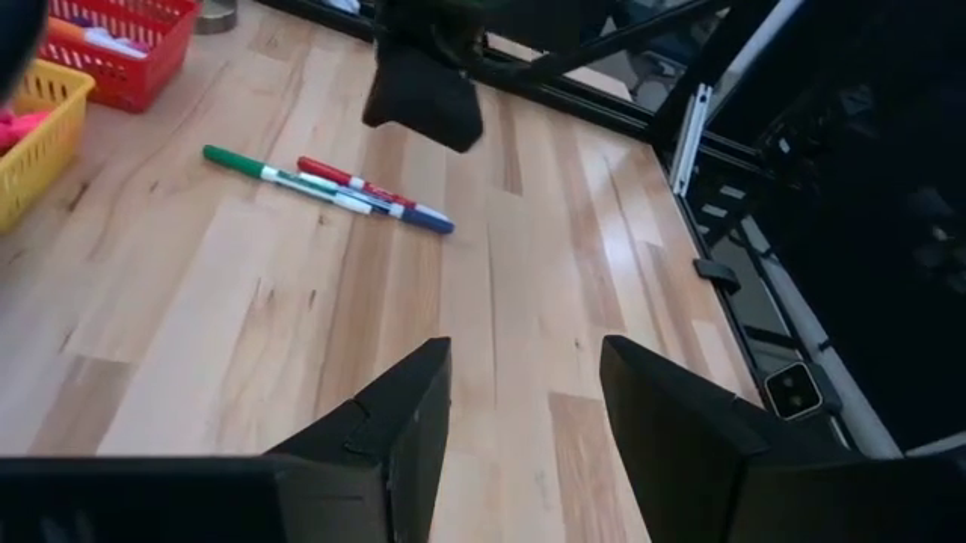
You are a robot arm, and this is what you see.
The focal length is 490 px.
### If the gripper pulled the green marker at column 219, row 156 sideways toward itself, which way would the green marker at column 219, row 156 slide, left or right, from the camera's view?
right

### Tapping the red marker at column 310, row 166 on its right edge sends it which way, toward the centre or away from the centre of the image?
away from the centre

